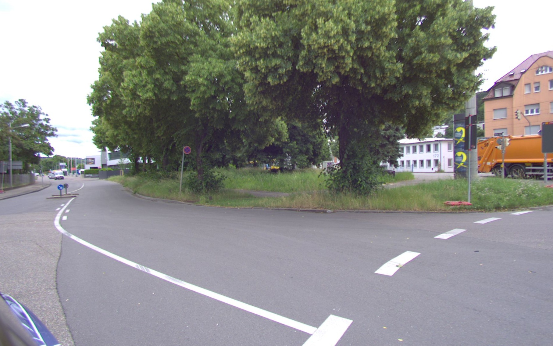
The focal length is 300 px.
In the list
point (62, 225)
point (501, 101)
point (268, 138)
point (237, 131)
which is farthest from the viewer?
point (501, 101)

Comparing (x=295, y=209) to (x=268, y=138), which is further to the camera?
(x=268, y=138)

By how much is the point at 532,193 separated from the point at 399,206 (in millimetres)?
6385

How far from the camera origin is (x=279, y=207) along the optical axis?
12.5 m

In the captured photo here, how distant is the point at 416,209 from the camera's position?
36.5ft

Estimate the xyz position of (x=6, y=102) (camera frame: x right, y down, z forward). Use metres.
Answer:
(-49.34, -12.47, 54.37)

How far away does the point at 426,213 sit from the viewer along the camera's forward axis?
35.2 ft

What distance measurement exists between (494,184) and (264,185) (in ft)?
51.0

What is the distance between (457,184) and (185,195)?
1459cm

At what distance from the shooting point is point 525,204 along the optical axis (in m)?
11.5

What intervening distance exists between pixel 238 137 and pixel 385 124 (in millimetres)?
9533

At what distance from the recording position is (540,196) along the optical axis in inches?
506

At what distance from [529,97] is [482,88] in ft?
155

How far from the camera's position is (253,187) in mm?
24033

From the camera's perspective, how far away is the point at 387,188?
13196 millimetres

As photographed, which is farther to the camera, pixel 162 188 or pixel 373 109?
pixel 162 188

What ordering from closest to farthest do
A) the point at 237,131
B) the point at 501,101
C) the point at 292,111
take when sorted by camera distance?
the point at 292,111 → the point at 237,131 → the point at 501,101

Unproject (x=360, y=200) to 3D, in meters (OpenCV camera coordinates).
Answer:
(3.22, 1.04, 11.80)

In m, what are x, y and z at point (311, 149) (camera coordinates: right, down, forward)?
(3.73, -2.42, 32.55)

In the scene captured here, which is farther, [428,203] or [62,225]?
[428,203]

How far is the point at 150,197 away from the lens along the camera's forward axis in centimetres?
2005

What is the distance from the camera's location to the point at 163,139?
78.7ft

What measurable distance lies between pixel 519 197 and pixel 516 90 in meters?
47.0
